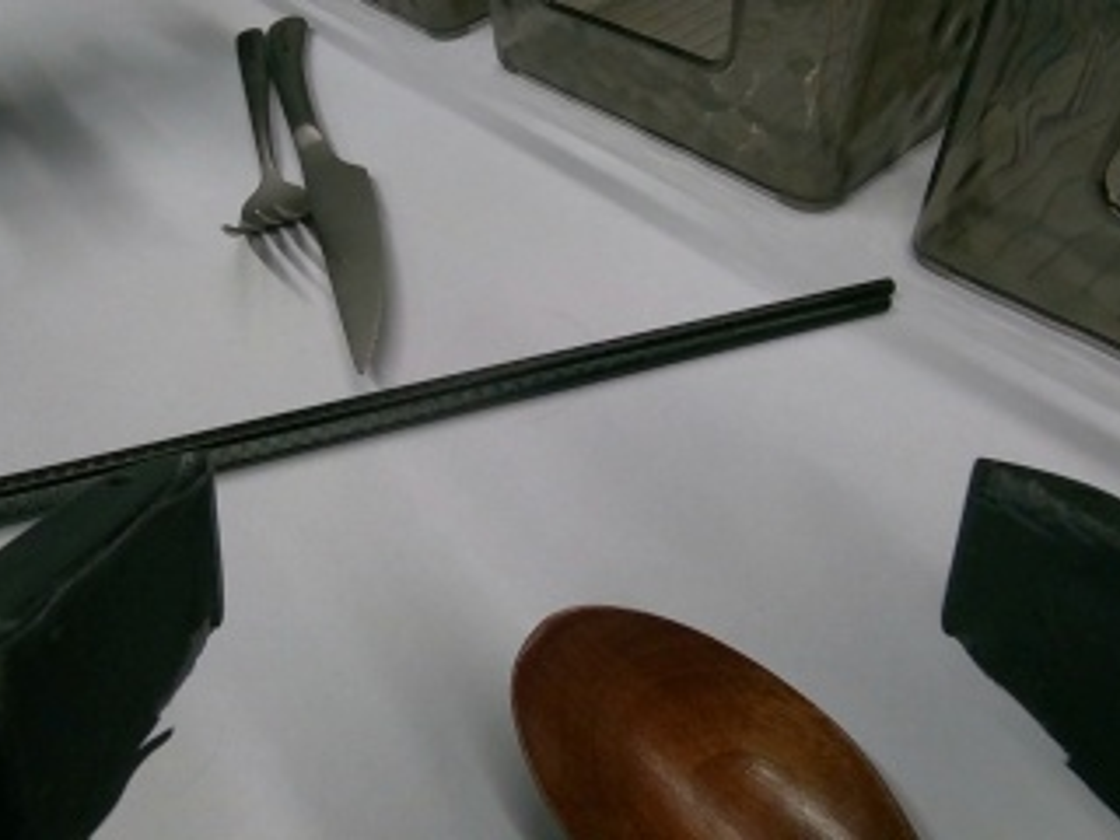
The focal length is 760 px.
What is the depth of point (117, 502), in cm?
7.2
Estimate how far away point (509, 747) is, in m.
0.131
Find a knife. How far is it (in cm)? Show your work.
Position in the image: (337, 183)
Endpoints: (309, 199), (373, 182)
Size in the image = √((373 - 309)² + (199 - 182)²) = 66 px
Physical size ≈ 2.1 cm
Distance = focal length × physical size / size in the image = 760 × 2.1 / 66 = 24.2 cm
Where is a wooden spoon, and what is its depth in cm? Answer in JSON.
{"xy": [680, 747], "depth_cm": 11.3}
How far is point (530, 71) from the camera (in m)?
0.274
